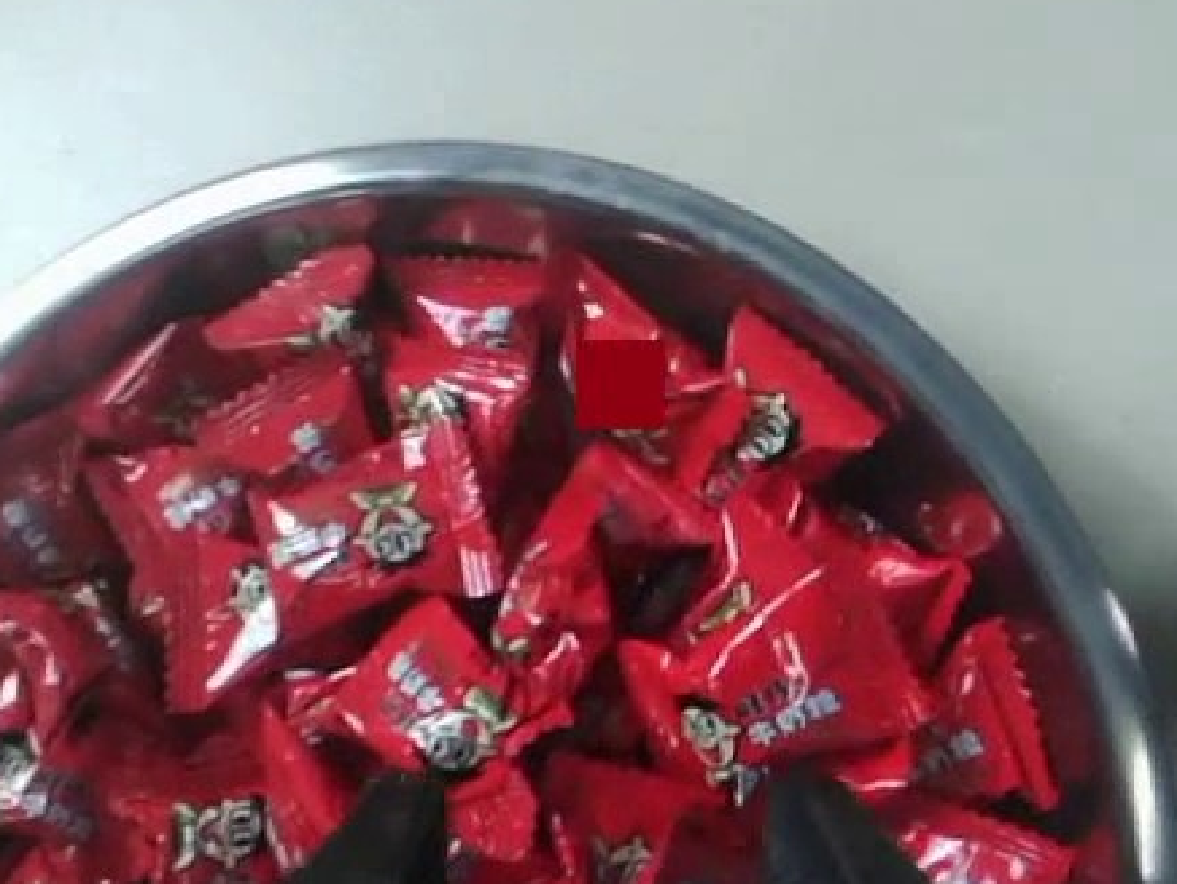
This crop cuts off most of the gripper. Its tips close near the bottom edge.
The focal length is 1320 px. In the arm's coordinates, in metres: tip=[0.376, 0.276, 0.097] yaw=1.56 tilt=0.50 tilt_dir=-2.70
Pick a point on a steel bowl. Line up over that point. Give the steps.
Steel bowl: pixel (189, 254)
Going straight down, the gripper lands at: (725, 770)
Gap right in the image: about -0.093 m
Gap up in the image: about 0.083 m
Image right, in the arm's axes = (cos(yaw), sin(yaw)) = (cos(1.56), sin(1.56)) = (0.011, 1.000)
Image up, in the arm's axes = (-sin(yaw), cos(yaw)) = (-1.000, 0.011)
Move = gap right * image right + gap up * image up = -0.093 * (0.011, 1.000) + 0.083 * (-1.000, 0.011) = (-0.084, -0.092) m
Target = tip + move = (0.376, 0.276) + (-0.084, -0.092) = (0.292, 0.184) m
Distance to move = sqrt((-0.084)^2 + (-0.092)^2) = 0.125 m
Already lined up (within 0.02 m)? 0.125 >= 0.02, so no
